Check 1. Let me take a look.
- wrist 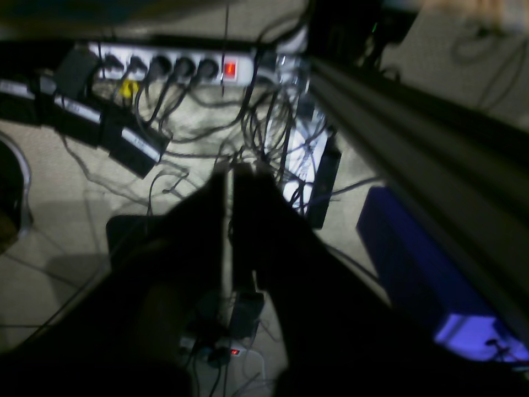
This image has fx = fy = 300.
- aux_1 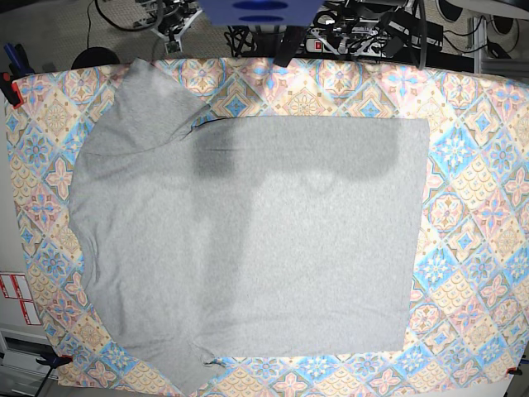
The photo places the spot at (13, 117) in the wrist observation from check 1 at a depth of 0.578 metres.
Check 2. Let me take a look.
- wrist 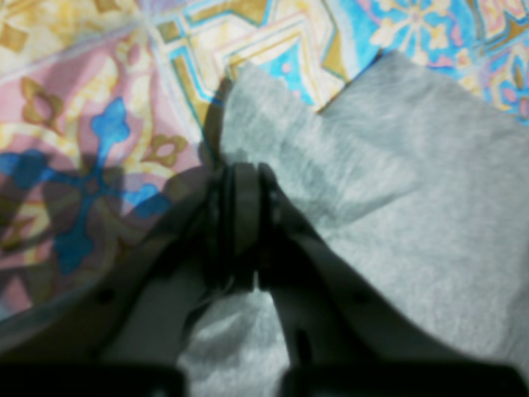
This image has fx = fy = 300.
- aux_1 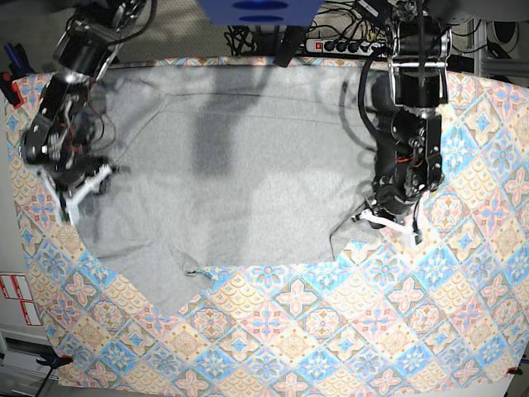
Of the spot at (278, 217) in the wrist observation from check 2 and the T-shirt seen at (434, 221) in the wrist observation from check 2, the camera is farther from the T-shirt seen at (434, 221) in the wrist observation from check 2.
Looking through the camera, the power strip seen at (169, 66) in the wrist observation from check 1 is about 0.506 metres away.
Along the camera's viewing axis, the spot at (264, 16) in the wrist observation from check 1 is 0.509 metres out.
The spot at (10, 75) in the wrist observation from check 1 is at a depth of 0.532 metres.
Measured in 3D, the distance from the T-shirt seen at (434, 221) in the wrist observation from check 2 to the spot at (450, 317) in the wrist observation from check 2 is 0.066 metres.
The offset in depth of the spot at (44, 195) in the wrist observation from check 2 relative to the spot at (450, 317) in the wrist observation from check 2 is -0.105 metres.
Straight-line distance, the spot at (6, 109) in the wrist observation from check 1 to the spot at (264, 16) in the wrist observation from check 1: 0.544 metres.
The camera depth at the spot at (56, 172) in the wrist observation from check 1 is 0.691 metres.
